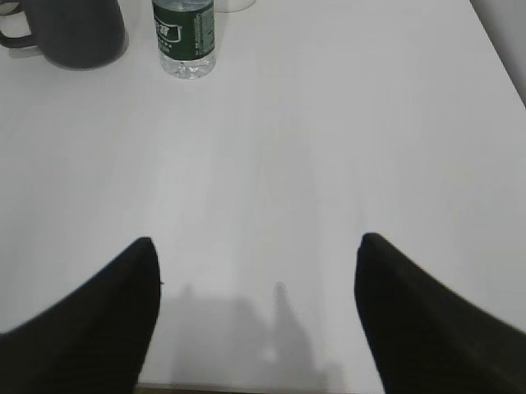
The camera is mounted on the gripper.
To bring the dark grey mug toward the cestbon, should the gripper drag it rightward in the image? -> yes
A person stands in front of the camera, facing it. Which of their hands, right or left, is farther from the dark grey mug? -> left
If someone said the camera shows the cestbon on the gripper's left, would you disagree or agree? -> agree
